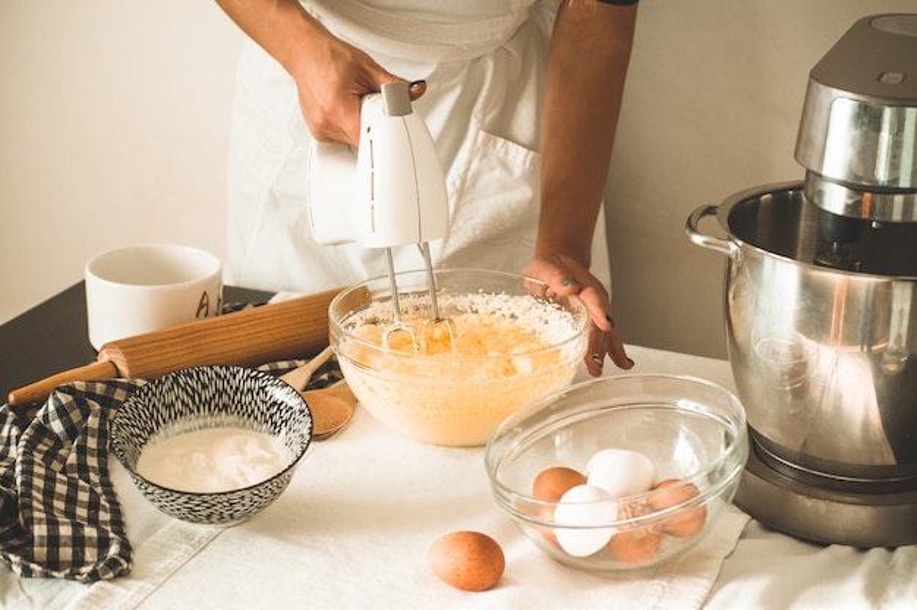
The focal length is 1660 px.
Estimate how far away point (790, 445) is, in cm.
126.3
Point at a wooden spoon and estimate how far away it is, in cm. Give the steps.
Position in the image: (323, 399)
Opposite edges: (306, 362), (339, 430)
Size in pixels = sqrt((339 - 306)^2 + (430 - 362)^2) = 76 px
Physical size: about 6.4 cm
Depth = focal length * physical size / size in pixels = 1660 * 6.4 / 76 = 139.8 cm
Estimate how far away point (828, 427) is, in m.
1.24
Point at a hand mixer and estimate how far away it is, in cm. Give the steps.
Position in the image: (384, 194)
Opposite edges: (364, 97), (416, 349)
Size in pixels = sqrt((416 - 364)^2 + (349 - 97)^2) = 257 px
Physical size: about 19.7 cm
Depth = focal length * physical size / size in pixels = 1660 * 19.7 / 257 = 127.2 cm
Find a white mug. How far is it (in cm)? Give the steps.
Position in the image: (150, 289)
Opposite edges: (87, 304), (221, 273)
Size in pixels = sqrt((221 - 87)^2 + (304 - 273)^2) = 138 px
Physical size: about 12.6 cm
Depth = focal length * physical size / size in pixels = 1660 * 12.6 / 138 = 151.6 cm
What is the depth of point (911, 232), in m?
1.33
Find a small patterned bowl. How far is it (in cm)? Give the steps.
Position in the image: (210, 412)
Opposite edges: (112, 440), (311, 427)
Size in pixels = sqrt((311 - 112)^2 + (440 - 427)^2) = 199 px
Physical size: about 16.0 cm
Depth = focal length * physical size / size in pixels = 1660 * 16.0 / 199 = 133.5 cm
